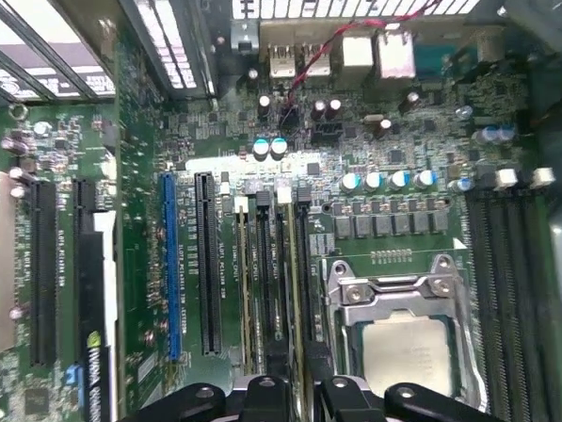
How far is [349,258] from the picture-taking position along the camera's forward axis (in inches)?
7.73

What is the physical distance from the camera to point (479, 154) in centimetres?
20.9

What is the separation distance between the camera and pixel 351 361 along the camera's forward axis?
0.611 ft

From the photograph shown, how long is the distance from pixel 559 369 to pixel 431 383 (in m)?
0.072

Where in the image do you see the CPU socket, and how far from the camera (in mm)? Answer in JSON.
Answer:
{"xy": [408, 345], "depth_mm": 187}

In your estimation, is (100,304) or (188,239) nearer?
(100,304)

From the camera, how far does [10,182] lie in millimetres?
181

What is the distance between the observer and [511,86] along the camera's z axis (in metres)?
0.216

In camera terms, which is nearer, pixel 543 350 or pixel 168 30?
pixel 168 30

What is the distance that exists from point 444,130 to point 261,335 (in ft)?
0.490

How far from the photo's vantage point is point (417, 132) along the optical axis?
0.683ft

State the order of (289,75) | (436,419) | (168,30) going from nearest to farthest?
(436,419) < (168,30) < (289,75)

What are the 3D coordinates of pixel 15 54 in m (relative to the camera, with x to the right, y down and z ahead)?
(-0.110, -0.065, 0.150)

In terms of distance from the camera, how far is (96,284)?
4.70 inches

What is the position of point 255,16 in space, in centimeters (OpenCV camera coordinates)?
(-1.1, -8.8, 16.8)

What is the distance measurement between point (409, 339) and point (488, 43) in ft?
0.507

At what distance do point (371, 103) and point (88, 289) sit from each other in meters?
0.167

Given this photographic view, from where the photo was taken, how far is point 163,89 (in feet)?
0.608
